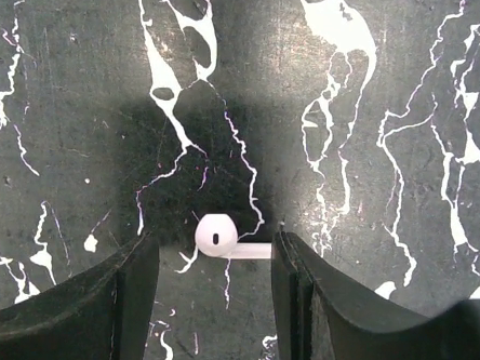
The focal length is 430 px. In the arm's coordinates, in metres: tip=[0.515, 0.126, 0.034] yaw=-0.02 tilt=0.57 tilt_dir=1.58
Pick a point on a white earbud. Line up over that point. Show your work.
White earbud: pixel (216, 235)
Spot straight below the gripper: (215, 230)
Offset right in the picture ≈ 0.001 m
Offset up in the picture ≈ -0.002 m
Picture right, in the arm's axes = (cos(yaw), sin(yaw)) = (cos(-0.02), sin(-0.02)) = (1.000, -0.020)
Picture up, in the arm's axes = (-sin(yaw), cos(yaw)) = (0.020, 1.000)
Move = offset right × picture right + offset up × picture up = 0.001 × (1.000, -0.020) + (-0.002) × (0.020, 1.000) = (0.001, -0.002) m
New position = tip + move = (0.515, 0.126) + (0.001, -0.002) = (0.516, 0.124) m
Length of the move = √(0.001² + (-0.002)²) = 0.002 m
Lined up before the move (within 0.02 m)? 0.002 < 0.02, so yes
